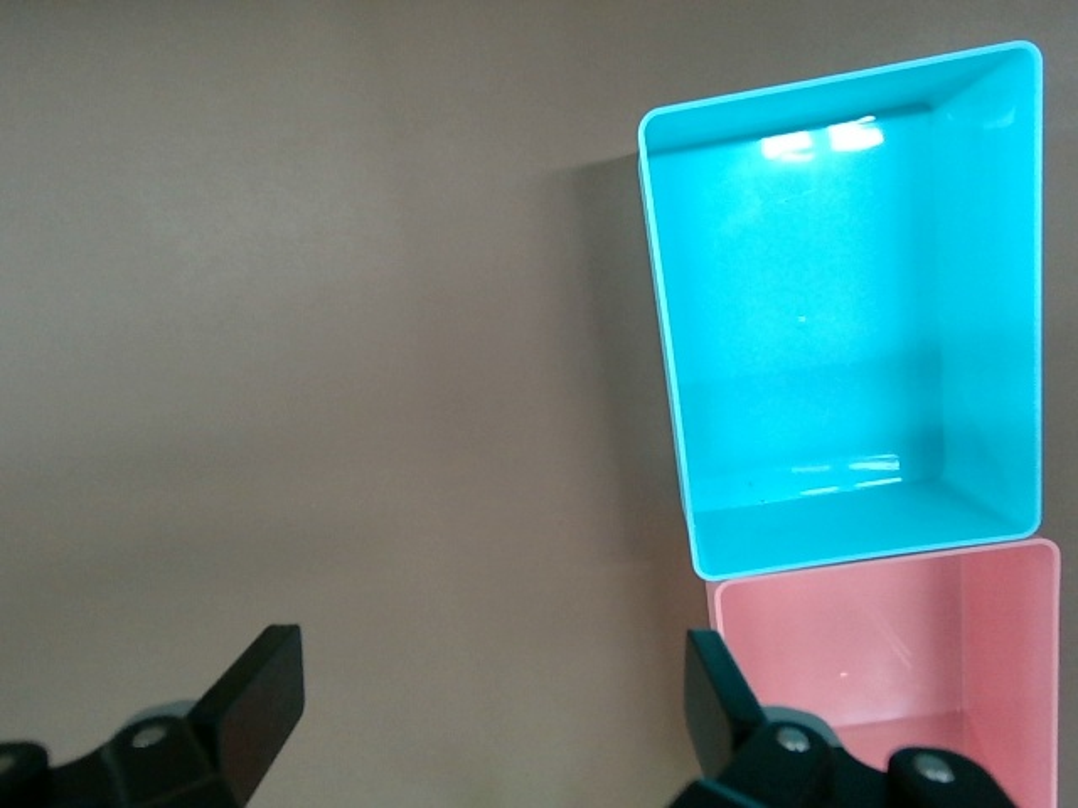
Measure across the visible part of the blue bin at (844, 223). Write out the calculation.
Actual size ≈ 32.5 cm
Edges: (835, 76), (896, 552)
Apparent size = √((896 − 835)² + (552 − 76)²) = 480 px
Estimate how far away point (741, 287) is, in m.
0.518
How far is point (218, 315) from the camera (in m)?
0.536
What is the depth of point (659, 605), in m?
0.580
